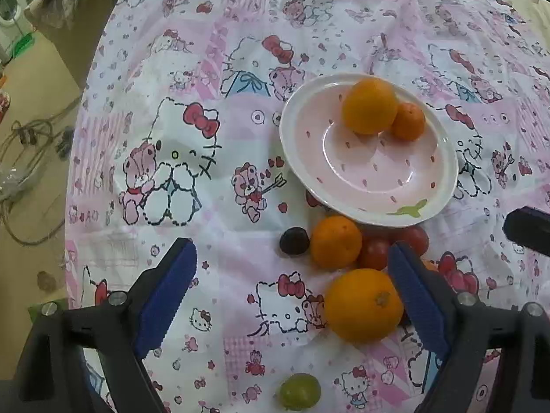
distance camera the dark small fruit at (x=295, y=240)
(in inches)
It's roughly 8.4 in from the lens.
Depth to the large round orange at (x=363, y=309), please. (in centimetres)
It's 16.4 cm away.
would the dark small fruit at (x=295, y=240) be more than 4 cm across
no
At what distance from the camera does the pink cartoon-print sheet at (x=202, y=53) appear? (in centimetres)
The depth is 32.0 cm.
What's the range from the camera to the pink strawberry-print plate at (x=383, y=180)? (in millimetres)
About 269 mm.
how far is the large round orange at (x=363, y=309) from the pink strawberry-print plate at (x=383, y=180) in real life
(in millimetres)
The distance is about 142 mm.
